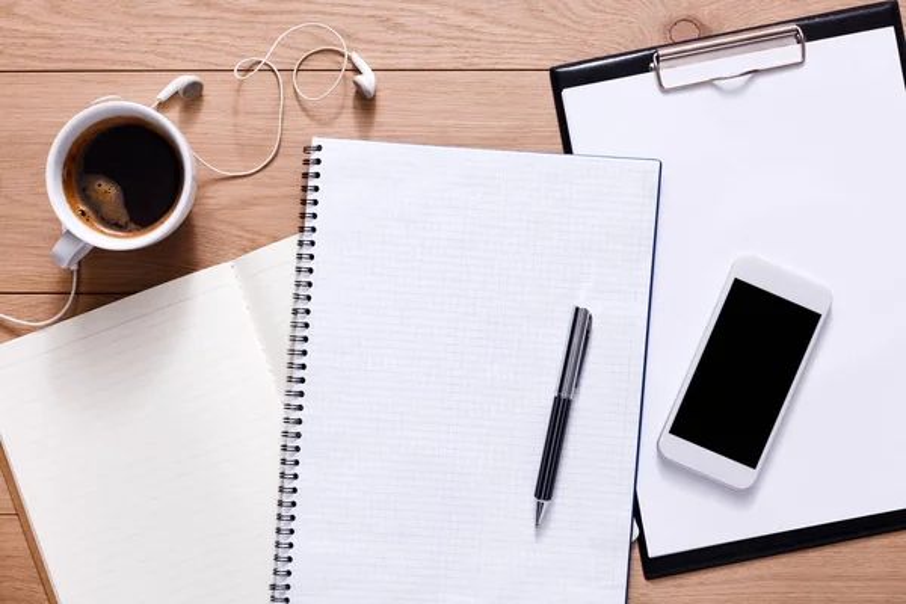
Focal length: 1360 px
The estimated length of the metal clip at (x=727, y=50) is 95 mm.
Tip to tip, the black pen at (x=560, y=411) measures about 133 mm.
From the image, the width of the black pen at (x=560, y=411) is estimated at 10 mm.
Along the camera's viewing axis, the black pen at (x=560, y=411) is 814 mm out.
